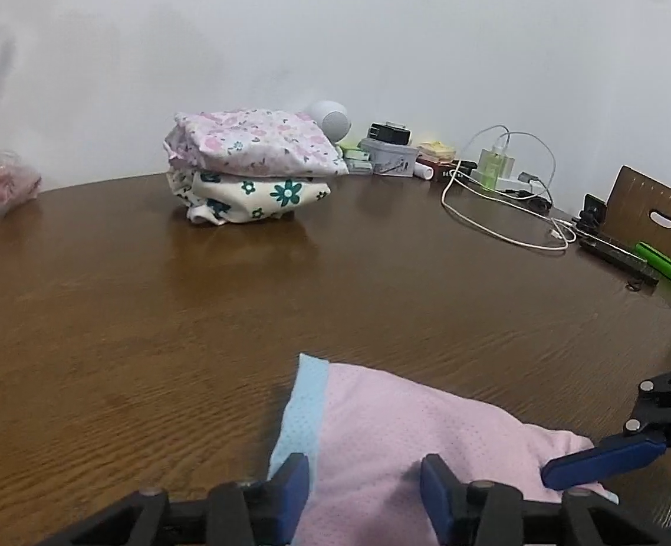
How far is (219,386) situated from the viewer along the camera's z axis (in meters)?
0.227

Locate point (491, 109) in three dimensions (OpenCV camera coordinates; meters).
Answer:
(0.394, -0.447, 1.051)

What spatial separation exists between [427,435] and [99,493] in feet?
0.467

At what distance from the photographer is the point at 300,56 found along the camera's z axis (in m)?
0.722

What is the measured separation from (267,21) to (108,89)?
0.920ft

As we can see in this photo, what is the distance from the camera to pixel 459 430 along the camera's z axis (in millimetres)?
170

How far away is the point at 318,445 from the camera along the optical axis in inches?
6.15

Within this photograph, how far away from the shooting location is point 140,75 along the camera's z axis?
58.1 centimetres

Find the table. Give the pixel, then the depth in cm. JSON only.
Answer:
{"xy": [129, 317], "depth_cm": 27.6}

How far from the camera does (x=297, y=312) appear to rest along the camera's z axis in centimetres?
31.3

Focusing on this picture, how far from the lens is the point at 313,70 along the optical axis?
0.748m

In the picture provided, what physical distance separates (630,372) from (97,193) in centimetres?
65.0

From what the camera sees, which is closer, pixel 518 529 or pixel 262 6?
pixel 518 529

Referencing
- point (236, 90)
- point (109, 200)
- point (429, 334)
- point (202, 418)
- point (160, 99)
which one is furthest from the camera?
point (236, 90)

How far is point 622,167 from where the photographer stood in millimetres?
1210

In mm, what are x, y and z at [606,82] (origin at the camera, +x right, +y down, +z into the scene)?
(978, -777, 1316)

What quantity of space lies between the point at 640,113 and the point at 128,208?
5.254 ft

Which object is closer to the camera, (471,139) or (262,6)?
(262,6)
